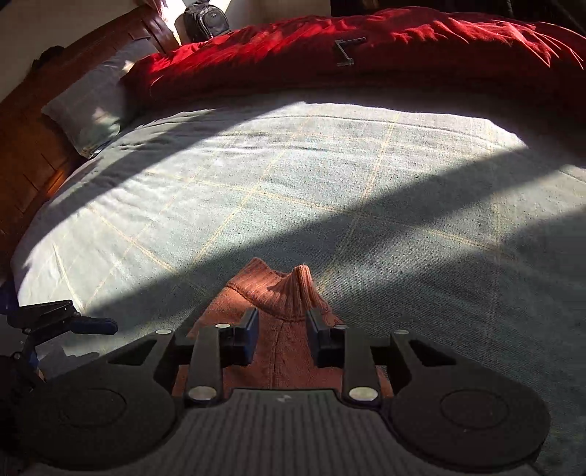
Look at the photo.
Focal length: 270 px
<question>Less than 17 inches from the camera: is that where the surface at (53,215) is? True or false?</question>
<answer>false</answer>
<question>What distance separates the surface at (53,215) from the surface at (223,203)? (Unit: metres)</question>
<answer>0.758 metres</answer>
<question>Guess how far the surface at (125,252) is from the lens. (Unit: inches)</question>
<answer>15.5 inches</answer>
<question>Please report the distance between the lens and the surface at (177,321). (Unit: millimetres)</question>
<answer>285 millimetres</answer>
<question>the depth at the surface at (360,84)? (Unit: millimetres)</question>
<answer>490 millimetres</answer>
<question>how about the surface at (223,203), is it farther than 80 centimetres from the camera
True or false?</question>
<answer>false</answer>
